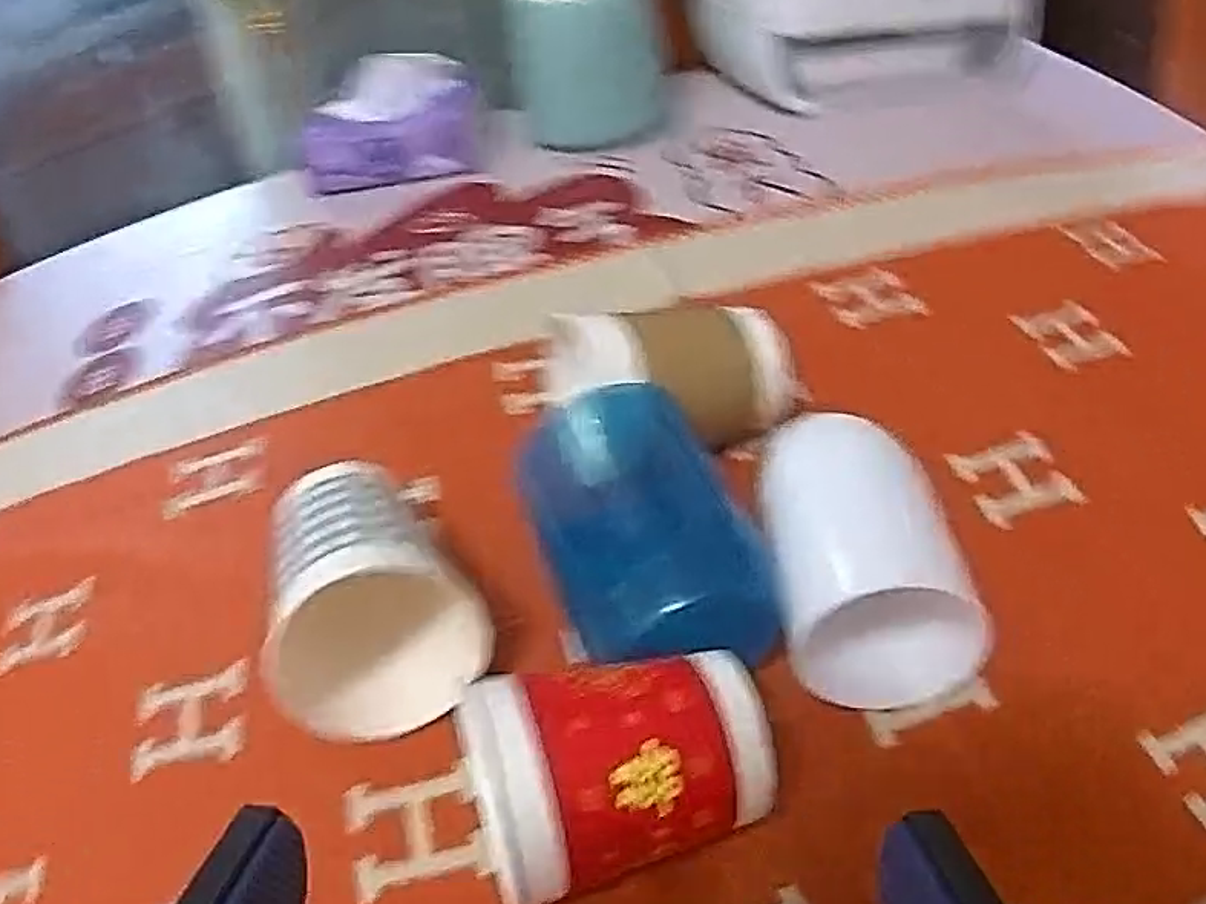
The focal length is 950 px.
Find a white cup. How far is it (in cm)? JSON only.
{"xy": [865, 560], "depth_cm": 27.5}
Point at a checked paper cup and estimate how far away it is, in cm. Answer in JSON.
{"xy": [367, 601], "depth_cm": 29.9}
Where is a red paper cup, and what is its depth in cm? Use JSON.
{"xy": [621, 776], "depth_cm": 24.3}
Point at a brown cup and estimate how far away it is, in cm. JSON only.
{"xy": [682, 360], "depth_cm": 36.4}
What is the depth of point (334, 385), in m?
0.485
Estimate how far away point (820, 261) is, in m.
0.510
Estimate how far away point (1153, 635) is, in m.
0.309
